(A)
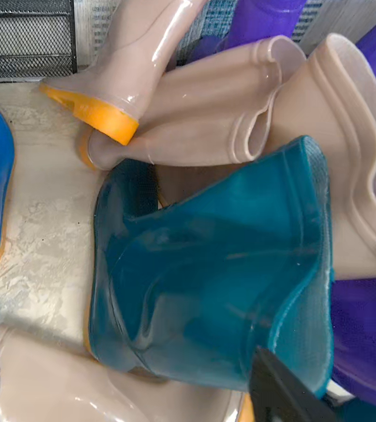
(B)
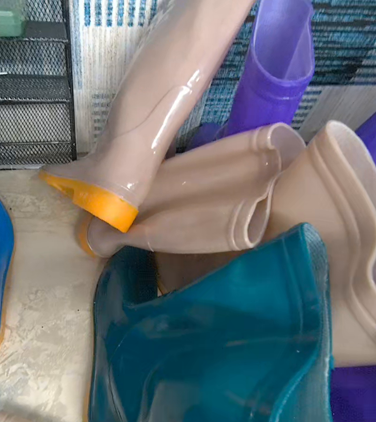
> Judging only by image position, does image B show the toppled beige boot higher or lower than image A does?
lower
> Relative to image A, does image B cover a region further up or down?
up
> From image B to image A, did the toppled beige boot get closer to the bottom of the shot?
no
